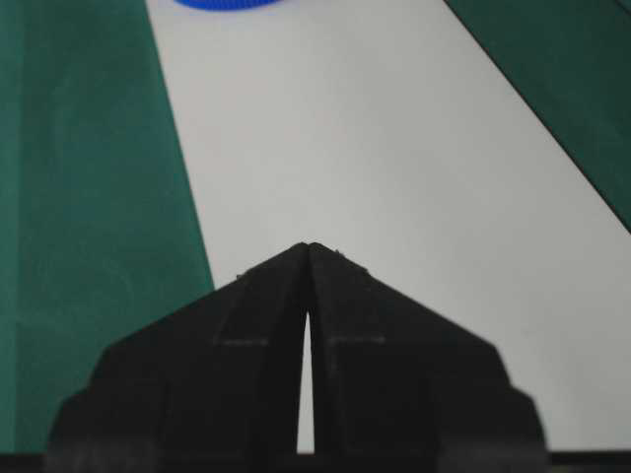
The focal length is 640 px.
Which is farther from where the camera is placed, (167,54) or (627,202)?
(167,54)

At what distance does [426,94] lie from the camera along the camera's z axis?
42.0cm

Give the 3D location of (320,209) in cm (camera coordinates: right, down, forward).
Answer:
(0.6, -2.2, 38.3)

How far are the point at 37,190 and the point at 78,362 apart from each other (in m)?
0.146

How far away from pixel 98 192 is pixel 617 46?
0.355 metres

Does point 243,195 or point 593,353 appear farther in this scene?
point 243,195

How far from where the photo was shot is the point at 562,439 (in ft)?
0.909

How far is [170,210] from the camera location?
1.356 ft

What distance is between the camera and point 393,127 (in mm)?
408

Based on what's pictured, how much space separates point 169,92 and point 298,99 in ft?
0.354

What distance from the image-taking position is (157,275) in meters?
0.385

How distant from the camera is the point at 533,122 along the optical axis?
386 millimetres

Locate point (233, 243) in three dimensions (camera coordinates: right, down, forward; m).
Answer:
(-0.047, -0.001, 0.386)

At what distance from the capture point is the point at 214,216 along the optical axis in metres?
0.403

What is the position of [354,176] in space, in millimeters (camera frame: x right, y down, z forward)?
(26, -42, 392)

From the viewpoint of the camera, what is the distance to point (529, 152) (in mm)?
373

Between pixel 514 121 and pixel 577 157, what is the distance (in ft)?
0.146

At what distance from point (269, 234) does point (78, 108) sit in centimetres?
21.1

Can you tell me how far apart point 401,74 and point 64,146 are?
0.248m

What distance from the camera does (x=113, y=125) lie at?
1.555 feet
